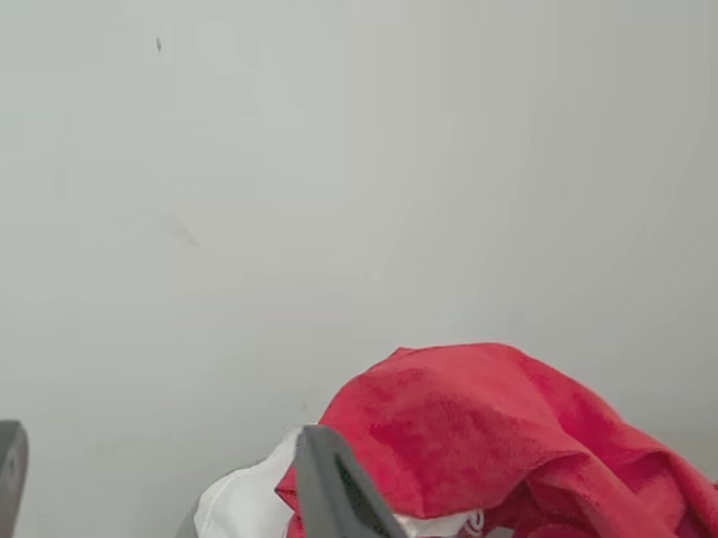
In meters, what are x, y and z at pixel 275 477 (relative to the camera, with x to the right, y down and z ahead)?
(-0.044, 0.114, 0.373)

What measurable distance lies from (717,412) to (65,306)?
707mm

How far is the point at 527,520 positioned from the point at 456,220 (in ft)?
1.32

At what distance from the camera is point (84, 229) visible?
1.919 ft

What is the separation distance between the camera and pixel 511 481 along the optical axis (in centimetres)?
27.3

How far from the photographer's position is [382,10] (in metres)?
0.62

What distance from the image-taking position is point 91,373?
2.032 ft

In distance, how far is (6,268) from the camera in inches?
22.41

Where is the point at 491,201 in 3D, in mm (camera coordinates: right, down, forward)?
(113, -58, 698)

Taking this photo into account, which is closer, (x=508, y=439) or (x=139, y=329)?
(x=508, y=439)

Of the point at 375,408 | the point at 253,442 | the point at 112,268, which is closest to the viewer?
the point at 375,408

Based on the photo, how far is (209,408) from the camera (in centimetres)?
66.9

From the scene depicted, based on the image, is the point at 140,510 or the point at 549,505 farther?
the point at 140,510

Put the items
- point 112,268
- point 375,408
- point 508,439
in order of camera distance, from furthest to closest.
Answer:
1. point 112,268
2. point 375,408
3. point 508,439

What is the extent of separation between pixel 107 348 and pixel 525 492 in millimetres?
422

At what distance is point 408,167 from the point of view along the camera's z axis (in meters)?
0.66

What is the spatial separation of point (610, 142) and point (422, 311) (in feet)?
0.70

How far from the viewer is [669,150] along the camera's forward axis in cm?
73.3

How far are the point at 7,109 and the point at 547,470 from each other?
0.49 meters

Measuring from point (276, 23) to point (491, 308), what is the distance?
1.100ft

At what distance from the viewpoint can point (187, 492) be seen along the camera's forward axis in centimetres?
68.7

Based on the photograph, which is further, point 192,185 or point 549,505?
point 192,185

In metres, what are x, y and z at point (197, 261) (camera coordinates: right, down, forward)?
(-0.146, -0.010, 0.625)
